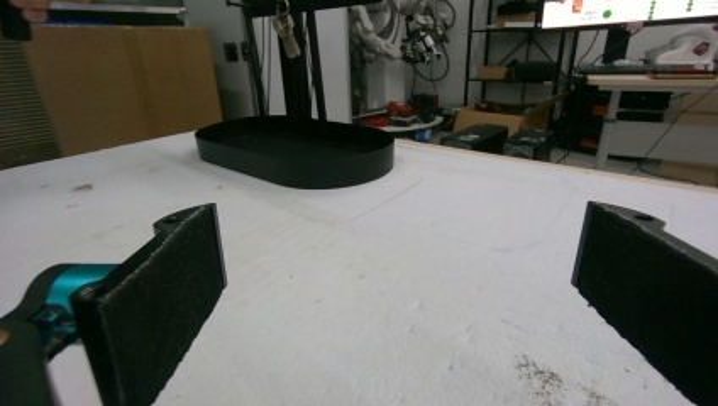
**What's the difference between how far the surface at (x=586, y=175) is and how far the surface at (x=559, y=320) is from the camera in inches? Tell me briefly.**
Estimated 7.1 inches.

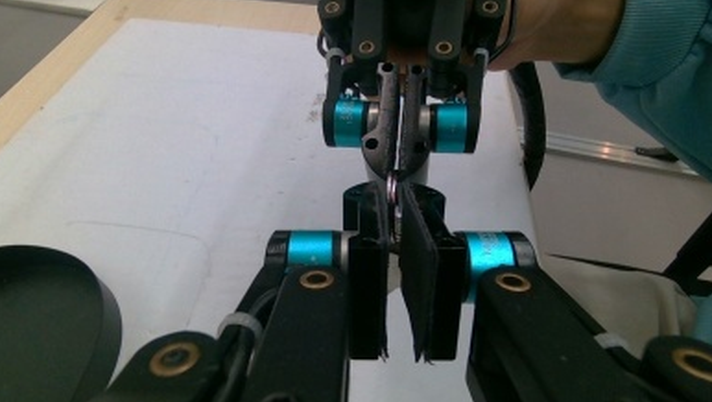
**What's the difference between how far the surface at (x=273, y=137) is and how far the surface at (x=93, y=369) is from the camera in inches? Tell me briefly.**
Estimated 6.5 inches.

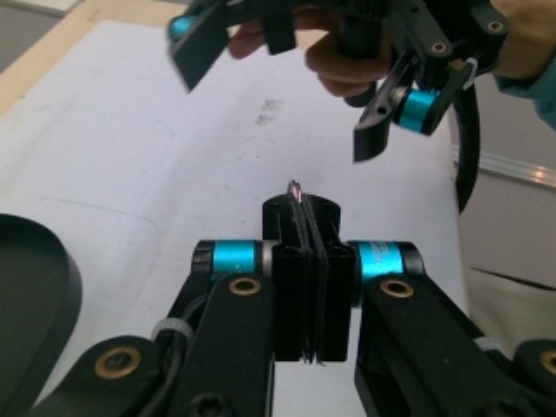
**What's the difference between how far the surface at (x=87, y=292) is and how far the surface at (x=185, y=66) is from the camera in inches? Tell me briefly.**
Estimated 4.4 inches.

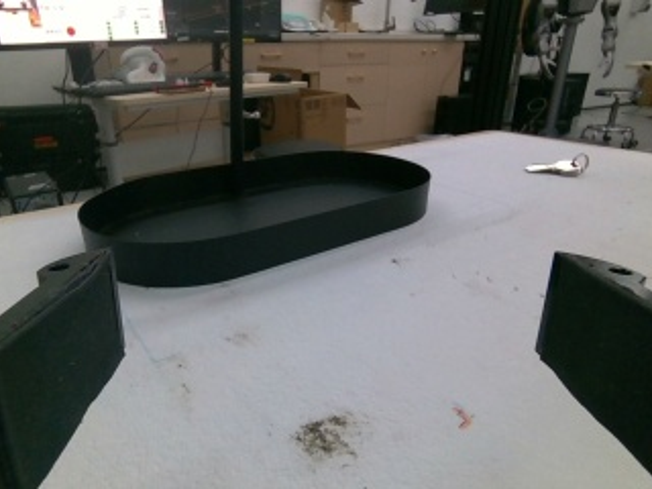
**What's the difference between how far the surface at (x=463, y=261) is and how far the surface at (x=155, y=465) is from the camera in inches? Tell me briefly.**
Estimated 6.1 inches.

